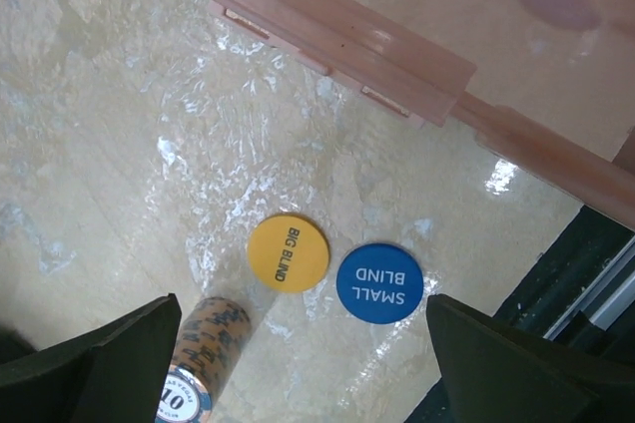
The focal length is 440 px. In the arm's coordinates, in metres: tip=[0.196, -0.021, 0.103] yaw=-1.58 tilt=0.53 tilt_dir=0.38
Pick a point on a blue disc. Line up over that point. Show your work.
Blue disc: pixel (380, 273)
Where the gripper would land: (341, 211)
Gap right in the picture ≈ 0.022 m
Gap up in the picture ≈ -0.035 m
Picture right, in the arm's axes = (cos(yaw), sin(yaw)) = (cos(-1.58), sin(-1.58)) = (-0.009, -1.000)
Picture up, in the arm's axes = (-sin(yaw), cos(yaw)) = (1.000, -0.009)
Move = gap right × picture right + gap up × picture up = 0.022 × (-0.009, -1.000) + (-0.035) × (1.000, -0.009) = (-0.035, -0.022) m
New position = tip + move = (0.196, -0.021) + (-0.035, -0.022) = (0.161, -0.043) m
Length of the move = √((-0.035)² + (-0.022)²) = 0.041 m
Already lined up (within 0.02 m)? 0.041 ≥ 0.02, so no
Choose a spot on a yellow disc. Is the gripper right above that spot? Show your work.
Yellow disc: pixel (286, 248)
Where the gripper would land: (341, 211)
Gap right in the picture ≈ -0.032 m
Gap up in the picture ≈ -0.023 m
Picture right, in the arm's axes = (cos(yaw), sin(yaw)) = (cos(-1.58), sin(-1.58)) = (-0.009, -1.000)
Picture up, in the arm's axes = (-sin(yaw), cos(yaw)) = (1.000, -0.009)
Move = gap right × picture right + gap up × picture up = -0.032 × (-0.009, -1.000) + (-0.023) × (1.000, -0.009) = (-0.023, 0.032) m
New position = tip + move = (0.196, -0.021) + (-0.023, 0.032) = (0.173, 0.011) m
Length of the move = √((-0.023)² + 0.032²) = 0.039 m
Lined up (within 0.02 m)? 0.039 ≥ 0.02, so no
